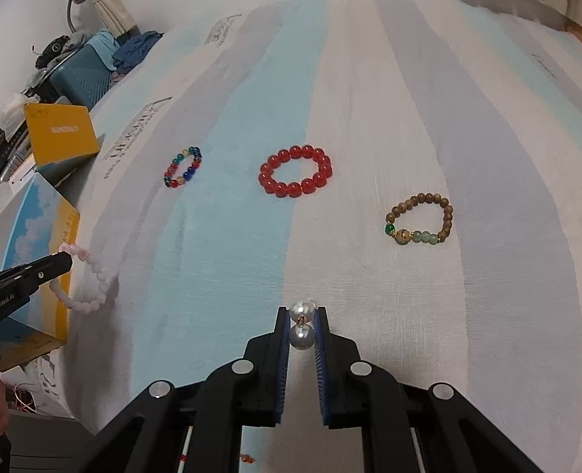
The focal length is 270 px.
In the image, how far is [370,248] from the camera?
0.704 feet

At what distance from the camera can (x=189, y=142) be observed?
0.36m

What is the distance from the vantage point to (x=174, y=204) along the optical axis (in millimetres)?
295

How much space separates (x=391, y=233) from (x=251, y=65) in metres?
0.50

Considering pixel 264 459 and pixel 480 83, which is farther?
pixel 480 83

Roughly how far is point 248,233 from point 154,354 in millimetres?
148

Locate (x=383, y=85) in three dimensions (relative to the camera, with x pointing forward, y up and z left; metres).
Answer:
(0.352, 0.239, -0.141)

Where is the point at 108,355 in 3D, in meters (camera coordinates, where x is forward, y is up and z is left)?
(0.215, -0.122, 0.198)

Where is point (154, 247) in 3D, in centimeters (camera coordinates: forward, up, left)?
(26.8, -1.0, 15.1)

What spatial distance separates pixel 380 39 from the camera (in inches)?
18.49

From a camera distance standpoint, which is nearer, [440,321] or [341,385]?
[341,385]

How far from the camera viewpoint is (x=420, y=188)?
23.3cm

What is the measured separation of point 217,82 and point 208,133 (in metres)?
0.21

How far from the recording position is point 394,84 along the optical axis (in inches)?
13.77

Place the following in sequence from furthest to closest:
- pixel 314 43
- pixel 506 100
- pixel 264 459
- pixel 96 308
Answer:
pixel 314 43, pixel 506 100, pixel 96 308, pixel 264 459

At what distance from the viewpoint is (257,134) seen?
1.091 ft

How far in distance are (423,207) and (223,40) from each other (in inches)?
32.62

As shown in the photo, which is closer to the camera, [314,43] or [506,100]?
[506,100]

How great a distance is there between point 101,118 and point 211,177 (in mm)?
649

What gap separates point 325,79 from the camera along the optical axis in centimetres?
39.0

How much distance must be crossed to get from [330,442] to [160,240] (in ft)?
0.84

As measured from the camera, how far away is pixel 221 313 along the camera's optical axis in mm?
215

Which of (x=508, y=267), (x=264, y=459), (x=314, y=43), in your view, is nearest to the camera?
(x=264, y=459)
